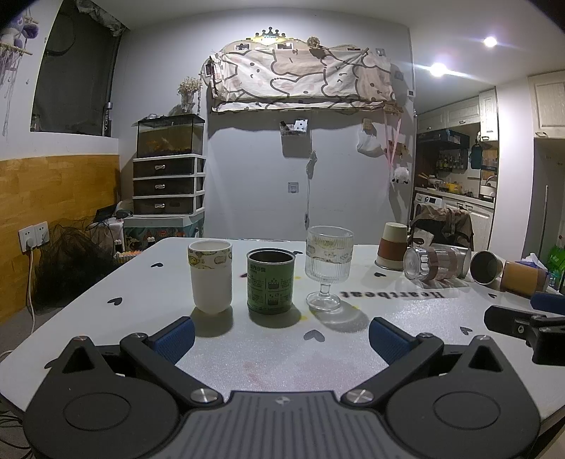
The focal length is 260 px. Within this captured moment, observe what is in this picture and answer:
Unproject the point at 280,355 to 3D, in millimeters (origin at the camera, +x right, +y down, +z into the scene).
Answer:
(-1, 116, 302)

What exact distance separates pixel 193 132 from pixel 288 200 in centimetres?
59.3

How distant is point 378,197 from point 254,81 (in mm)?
893

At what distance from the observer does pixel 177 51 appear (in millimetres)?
1062

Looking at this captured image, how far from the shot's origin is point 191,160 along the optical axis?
108.1 centimetres

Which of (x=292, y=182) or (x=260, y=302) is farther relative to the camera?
(x=292, y=182)

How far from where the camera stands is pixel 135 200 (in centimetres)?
111.5

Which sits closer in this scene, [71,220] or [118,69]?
[71,220]

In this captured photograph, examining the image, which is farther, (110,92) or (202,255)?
(110,92)

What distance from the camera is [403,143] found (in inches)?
47.82

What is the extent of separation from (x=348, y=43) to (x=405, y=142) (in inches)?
25.29

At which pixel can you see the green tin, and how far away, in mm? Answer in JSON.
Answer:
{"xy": [270, 281], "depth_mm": 379}

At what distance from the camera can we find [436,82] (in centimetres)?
173.3

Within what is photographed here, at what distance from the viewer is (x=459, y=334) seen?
330 mm

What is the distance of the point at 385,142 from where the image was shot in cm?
122.0

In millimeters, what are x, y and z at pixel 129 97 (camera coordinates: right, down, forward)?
(-887, -935, 1132)

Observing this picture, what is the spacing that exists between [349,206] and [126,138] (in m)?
1.32

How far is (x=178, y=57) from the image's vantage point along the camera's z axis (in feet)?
3.53
